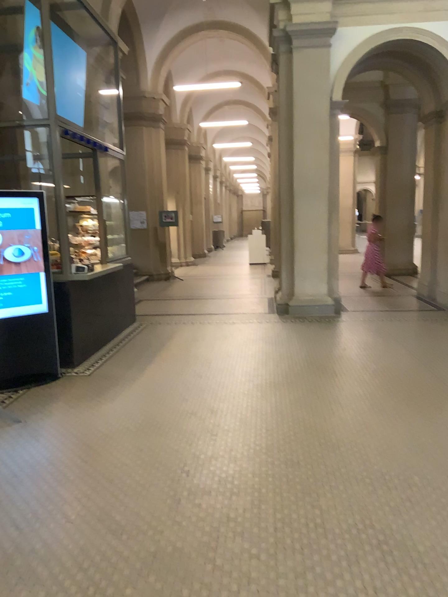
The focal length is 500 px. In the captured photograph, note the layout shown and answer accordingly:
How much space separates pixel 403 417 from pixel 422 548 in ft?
5.00

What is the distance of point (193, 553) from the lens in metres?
2.25

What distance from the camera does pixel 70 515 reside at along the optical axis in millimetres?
2572

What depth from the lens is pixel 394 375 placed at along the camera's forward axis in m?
4.59

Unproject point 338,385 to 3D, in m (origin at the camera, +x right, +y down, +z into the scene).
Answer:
(1.01, 0.78, 4.42)

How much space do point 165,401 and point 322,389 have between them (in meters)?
1.35

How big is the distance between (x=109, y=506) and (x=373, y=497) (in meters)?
1.41

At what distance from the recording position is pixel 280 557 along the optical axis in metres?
2.20

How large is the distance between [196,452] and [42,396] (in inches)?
72.6

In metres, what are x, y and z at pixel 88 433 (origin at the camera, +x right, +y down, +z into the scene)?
(-0.98, 0.98, 3.56)

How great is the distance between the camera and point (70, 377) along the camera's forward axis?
490 centimetres

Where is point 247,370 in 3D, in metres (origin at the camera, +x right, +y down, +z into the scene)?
(0.22, 0.73, 4.91)

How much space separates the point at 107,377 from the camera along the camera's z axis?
4.84 m

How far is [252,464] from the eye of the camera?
305cm

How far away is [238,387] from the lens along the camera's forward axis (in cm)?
447

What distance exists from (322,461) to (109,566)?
141 cm

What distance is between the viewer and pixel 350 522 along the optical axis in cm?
244
